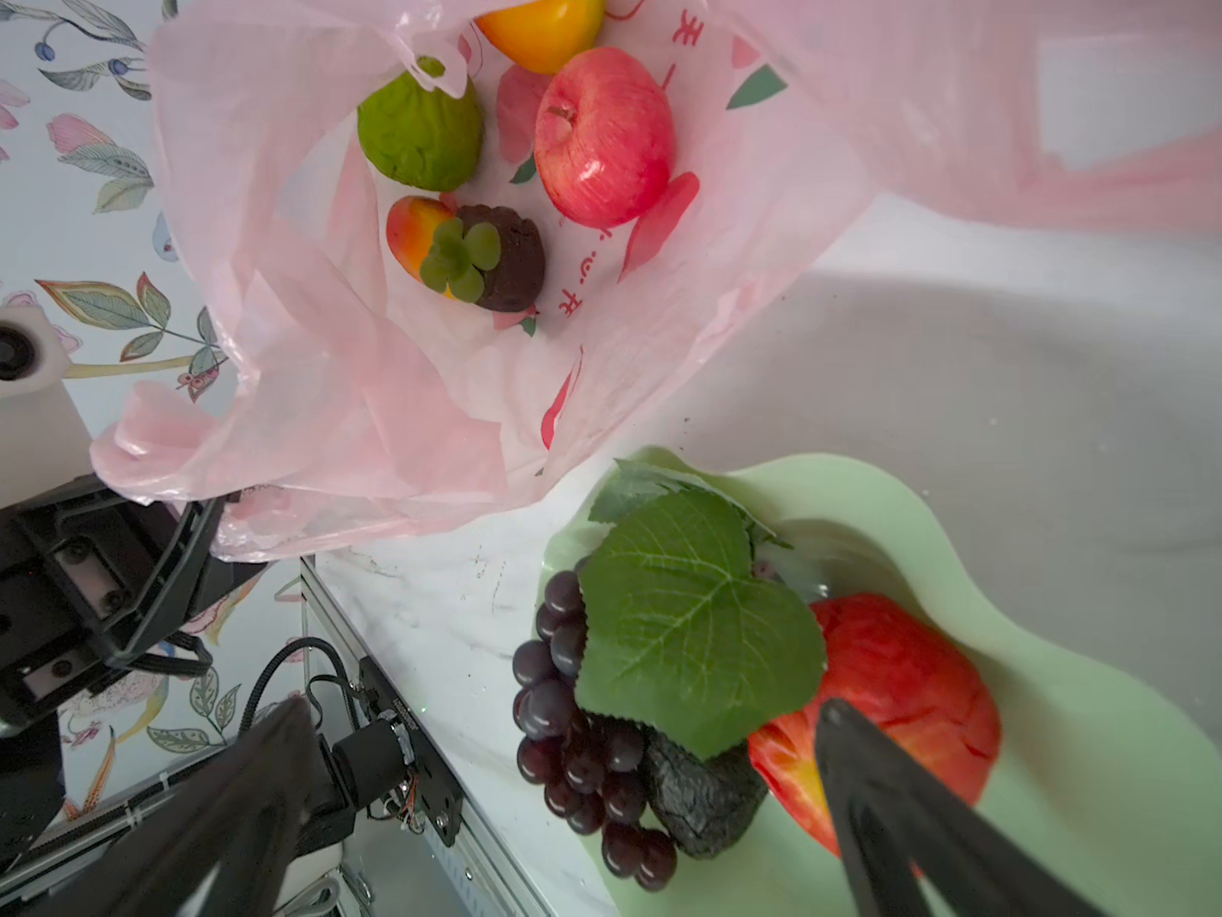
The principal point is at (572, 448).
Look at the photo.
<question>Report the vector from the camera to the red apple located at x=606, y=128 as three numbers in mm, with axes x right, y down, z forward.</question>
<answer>18, -109, 196</answer>
